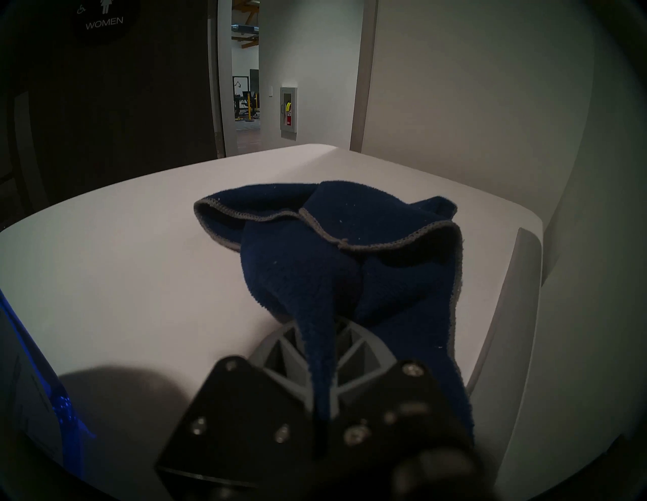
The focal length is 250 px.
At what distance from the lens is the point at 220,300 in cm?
15.3

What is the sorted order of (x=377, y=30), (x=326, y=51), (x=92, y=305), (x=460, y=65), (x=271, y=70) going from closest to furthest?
(x=92, y=305) → (x=460, y=65) → (x=377, y=30) → (x=326, y=51) → (x=271, y=70)

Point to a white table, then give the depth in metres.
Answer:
[140, 252], 0.187 metres

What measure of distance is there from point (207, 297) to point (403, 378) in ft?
0.42

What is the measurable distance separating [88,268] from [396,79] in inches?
23.56

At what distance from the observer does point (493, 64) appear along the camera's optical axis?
34.5 cm

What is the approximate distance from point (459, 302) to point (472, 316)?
0.01m

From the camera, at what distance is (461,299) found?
0.542ft

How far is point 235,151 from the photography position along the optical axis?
1302mm

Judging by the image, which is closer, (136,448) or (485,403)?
(136,448)

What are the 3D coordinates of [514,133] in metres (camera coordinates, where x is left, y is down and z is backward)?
(-0.333, -0.205, -0.371)

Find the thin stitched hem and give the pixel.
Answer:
(402, 241)

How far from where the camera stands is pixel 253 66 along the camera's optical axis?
3.71 m

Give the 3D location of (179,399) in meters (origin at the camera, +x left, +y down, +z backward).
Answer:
(0.065, 0.067, -0.100)

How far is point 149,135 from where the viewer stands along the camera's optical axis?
921 mm

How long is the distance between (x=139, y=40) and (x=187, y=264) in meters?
1.15

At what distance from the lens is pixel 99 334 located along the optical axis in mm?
121

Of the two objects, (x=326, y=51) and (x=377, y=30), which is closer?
(x=377, y=30)

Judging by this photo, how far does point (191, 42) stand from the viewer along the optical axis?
2.826ft
